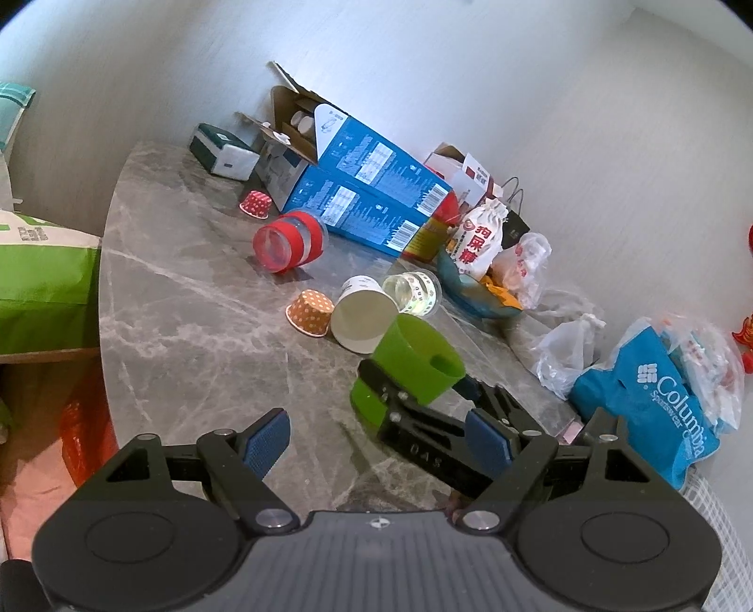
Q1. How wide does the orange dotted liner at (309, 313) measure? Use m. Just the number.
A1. 0.044

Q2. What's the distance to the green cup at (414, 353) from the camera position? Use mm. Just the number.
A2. 250

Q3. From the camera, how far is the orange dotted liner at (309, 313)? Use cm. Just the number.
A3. 33.5

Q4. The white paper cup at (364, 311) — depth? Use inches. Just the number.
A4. 13.7

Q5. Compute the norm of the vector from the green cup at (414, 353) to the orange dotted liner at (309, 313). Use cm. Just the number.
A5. 12.8

